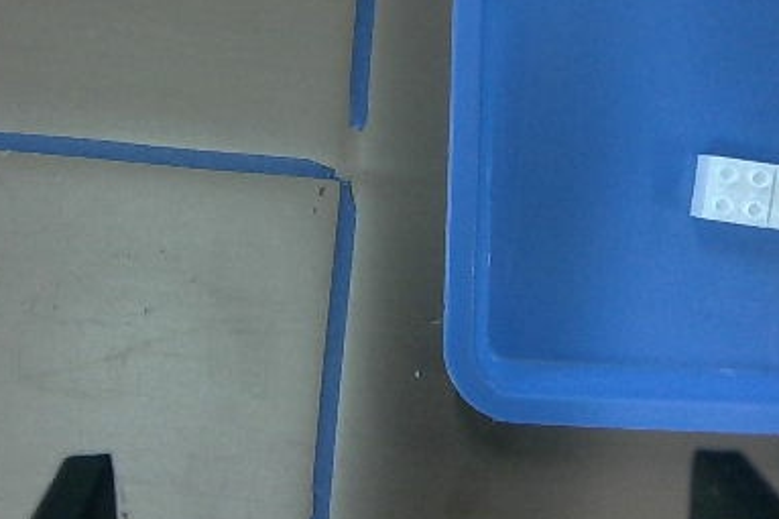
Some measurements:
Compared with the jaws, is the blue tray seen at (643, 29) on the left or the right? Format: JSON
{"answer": "right"}

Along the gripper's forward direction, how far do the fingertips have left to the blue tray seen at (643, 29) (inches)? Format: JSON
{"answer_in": 13.7}

